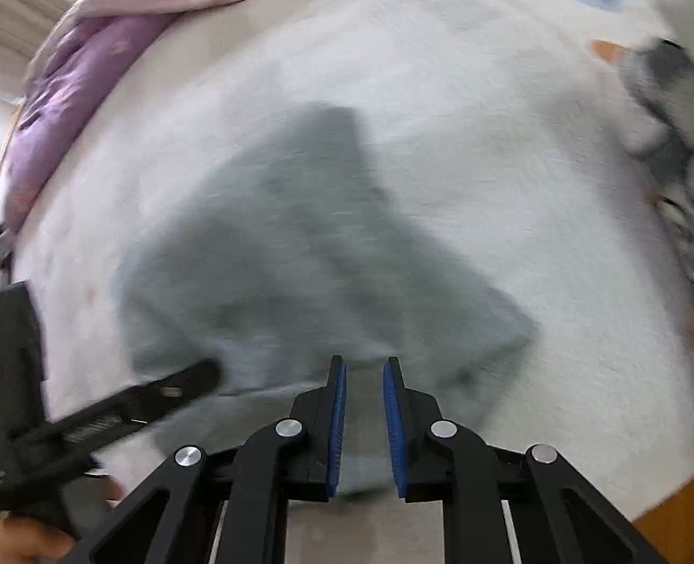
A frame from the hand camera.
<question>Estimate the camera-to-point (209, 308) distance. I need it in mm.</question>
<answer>220 mm.</answer>
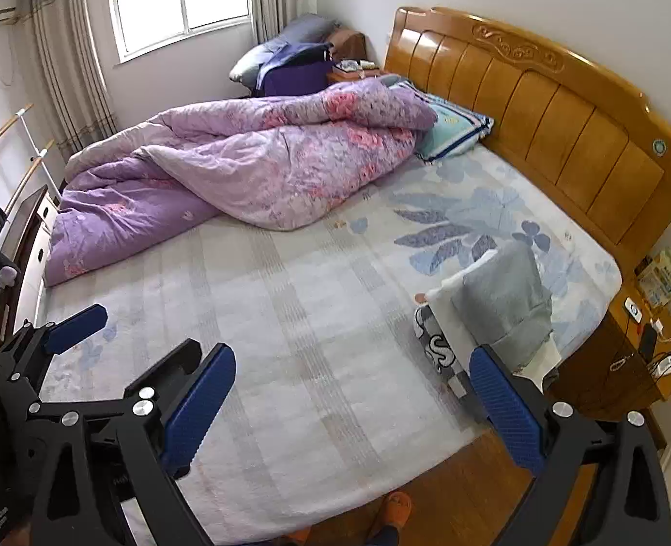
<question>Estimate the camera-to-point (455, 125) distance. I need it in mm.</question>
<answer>1114 mm.</answer>
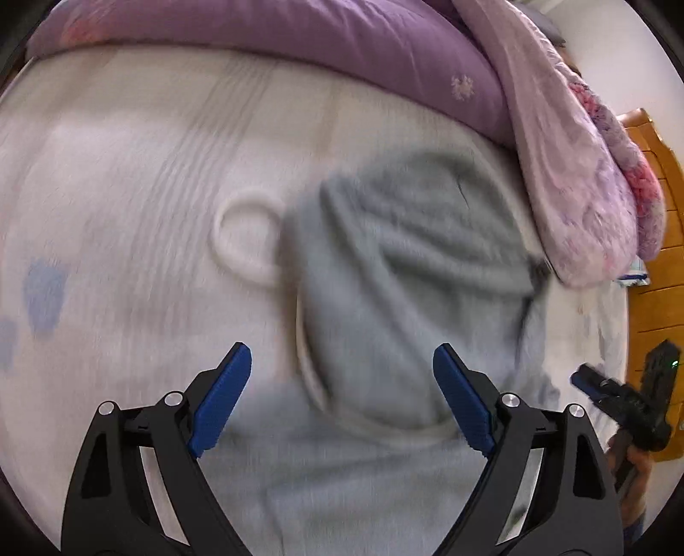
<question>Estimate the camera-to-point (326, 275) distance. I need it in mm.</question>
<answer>171 mm.</answer>
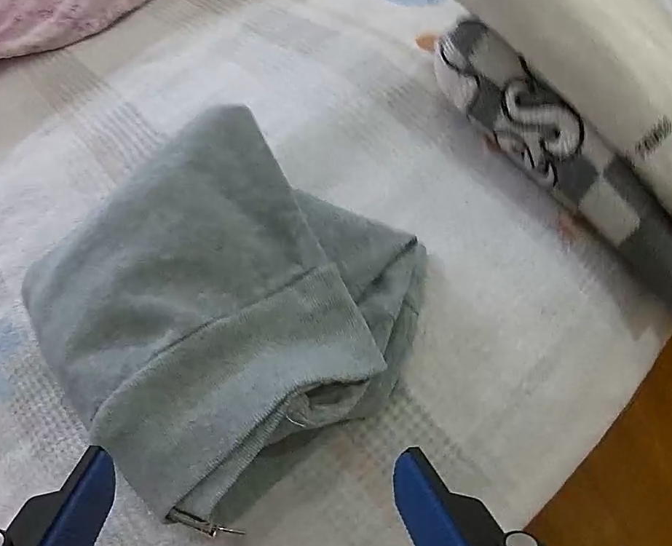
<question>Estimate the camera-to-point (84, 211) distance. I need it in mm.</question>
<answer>429 mm.</answer>
